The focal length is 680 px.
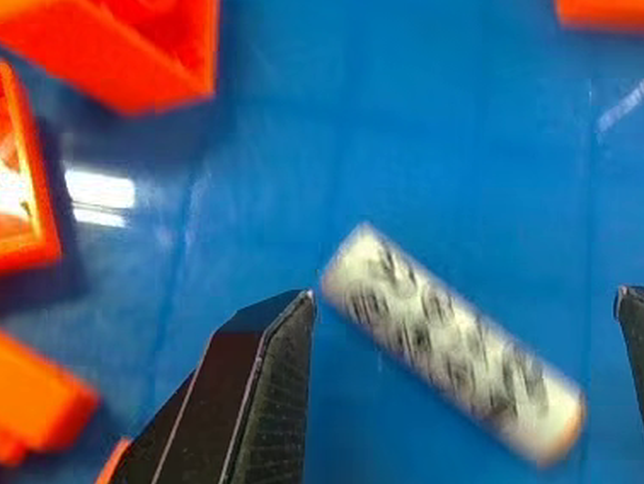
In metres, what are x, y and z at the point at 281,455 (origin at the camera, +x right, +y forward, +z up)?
(-0.004, 0.076, -0.024)

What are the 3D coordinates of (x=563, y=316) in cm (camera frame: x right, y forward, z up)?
(4.8, 13.2, -1.5)

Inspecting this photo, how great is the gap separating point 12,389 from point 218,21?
0.268ft

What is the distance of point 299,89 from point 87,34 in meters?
0.045

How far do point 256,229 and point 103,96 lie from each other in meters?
0.036

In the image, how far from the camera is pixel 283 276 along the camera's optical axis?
0.417 feet

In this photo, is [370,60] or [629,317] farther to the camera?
[370,60]

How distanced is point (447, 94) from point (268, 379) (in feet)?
0.295

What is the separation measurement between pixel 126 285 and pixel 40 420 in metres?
0.030

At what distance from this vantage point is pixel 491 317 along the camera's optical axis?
0.130 m

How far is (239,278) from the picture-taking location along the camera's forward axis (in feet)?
0.413

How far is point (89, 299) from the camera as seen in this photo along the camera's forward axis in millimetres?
121

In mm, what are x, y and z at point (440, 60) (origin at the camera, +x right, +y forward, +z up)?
(26, 146, 39)

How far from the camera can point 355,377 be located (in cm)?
12.3

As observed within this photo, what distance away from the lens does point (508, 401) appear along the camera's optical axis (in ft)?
0.378

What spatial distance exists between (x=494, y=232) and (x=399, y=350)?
0.034 meters

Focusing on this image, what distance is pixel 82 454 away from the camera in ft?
0.371

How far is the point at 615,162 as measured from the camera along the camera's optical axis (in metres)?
0.144

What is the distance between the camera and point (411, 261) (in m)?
0.130
